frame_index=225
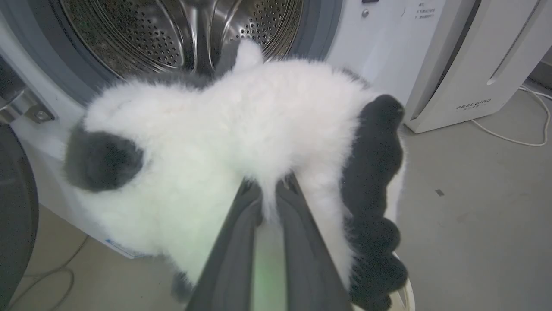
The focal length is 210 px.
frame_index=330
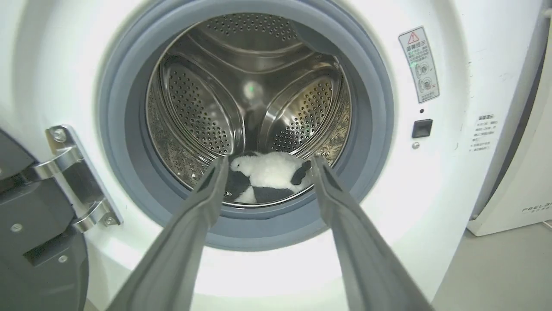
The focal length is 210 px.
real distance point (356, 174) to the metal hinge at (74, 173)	35.0 centimeters
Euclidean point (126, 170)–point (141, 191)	3.3 centimeters
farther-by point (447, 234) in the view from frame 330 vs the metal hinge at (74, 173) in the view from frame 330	7.3 centimeters
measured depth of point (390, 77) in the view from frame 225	30.5 centimeters
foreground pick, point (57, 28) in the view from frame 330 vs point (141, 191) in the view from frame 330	point (57, 28) in the view from frame 330
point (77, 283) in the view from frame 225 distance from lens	49.4 centimeters
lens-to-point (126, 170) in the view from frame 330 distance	24.9 centimeters
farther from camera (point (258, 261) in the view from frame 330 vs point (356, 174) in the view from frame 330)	point (258, 261) in the view from frame 330
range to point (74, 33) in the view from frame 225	24.4 centimeters
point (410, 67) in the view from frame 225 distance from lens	30.1 centimeters
